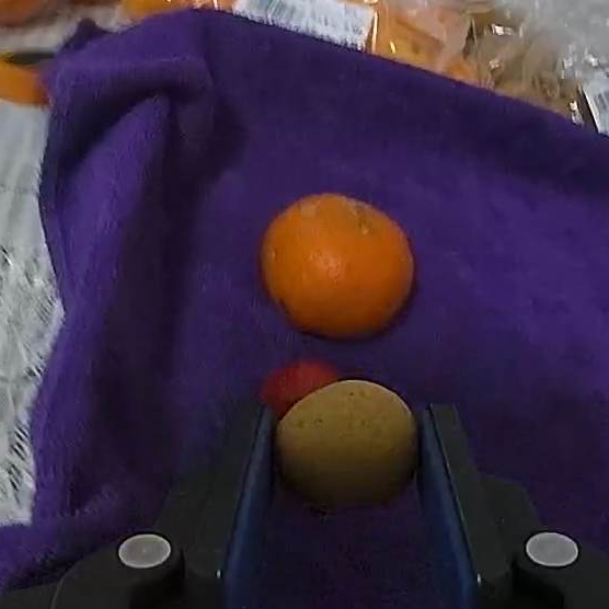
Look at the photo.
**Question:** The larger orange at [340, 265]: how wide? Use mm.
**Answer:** 41mm

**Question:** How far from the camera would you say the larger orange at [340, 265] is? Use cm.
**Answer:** 17.2cm

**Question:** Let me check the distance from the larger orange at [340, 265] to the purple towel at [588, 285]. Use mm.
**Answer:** 124mm

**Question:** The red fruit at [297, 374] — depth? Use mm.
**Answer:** 152mm

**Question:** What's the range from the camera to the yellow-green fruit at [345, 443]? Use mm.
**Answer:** 111mm

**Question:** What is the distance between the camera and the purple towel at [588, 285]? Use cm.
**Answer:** 25.1cm

